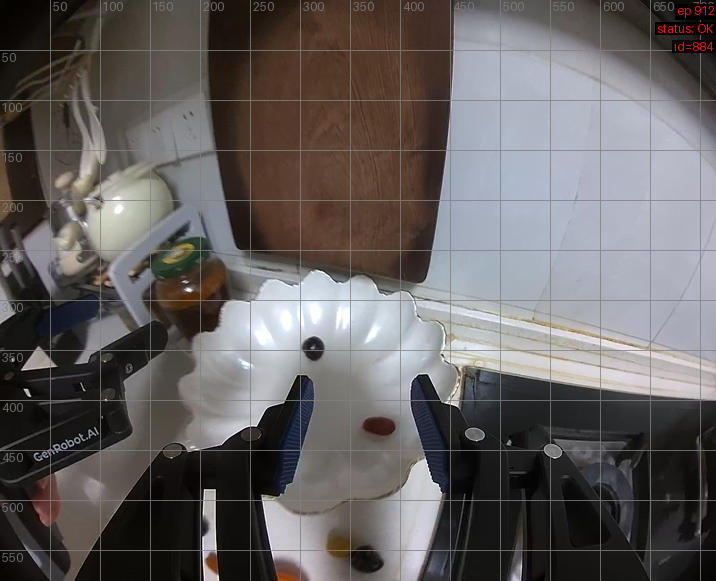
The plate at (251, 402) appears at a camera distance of 0.287 m.
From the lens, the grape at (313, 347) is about 0.322 m away.
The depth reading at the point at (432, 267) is 0.327 m.
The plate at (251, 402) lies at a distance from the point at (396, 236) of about 0.243 m.
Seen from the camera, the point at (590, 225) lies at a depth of 0.214 m.
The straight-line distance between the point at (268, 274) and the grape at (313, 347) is 0.158 m.
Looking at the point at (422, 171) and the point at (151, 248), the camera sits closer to the point at (422, 171).
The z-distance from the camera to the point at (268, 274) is 0.410 m.
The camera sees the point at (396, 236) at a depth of 0.274 m.
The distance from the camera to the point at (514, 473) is 0.062 m.
